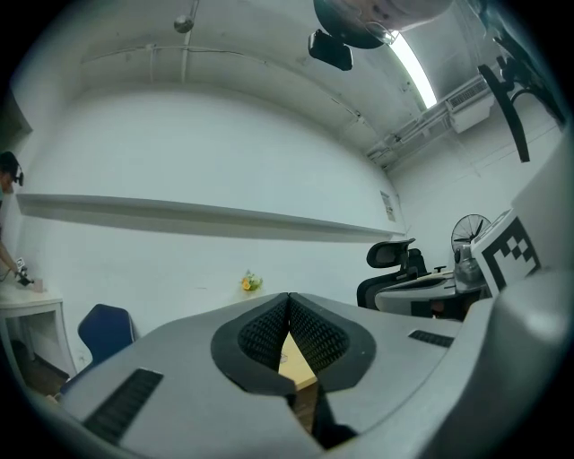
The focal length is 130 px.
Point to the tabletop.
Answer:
(296, 365)

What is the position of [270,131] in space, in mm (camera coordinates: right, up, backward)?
(-177, 1062, -1287)

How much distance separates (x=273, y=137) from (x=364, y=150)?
2.27 m

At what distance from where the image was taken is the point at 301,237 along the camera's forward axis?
1.28m

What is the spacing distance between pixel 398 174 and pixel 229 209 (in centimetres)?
387.6

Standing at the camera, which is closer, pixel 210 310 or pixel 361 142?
pixel 210 310

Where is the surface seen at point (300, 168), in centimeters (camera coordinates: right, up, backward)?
(14.5, 60.9, -131.4)

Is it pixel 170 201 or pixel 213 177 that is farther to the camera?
pixel 213 177

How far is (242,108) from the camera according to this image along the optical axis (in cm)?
121.4

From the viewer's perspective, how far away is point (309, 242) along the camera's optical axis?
1.31 meters

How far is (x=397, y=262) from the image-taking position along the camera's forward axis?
67.4 cm

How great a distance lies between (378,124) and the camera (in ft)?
5.80

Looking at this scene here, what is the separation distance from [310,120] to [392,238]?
2598 millimetres

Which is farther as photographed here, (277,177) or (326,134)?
(326,134)

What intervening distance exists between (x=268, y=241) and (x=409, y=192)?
345.3cm

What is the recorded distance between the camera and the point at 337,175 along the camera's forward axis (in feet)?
5.37

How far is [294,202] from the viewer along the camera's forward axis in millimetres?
1141

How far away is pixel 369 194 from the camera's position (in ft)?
6.43
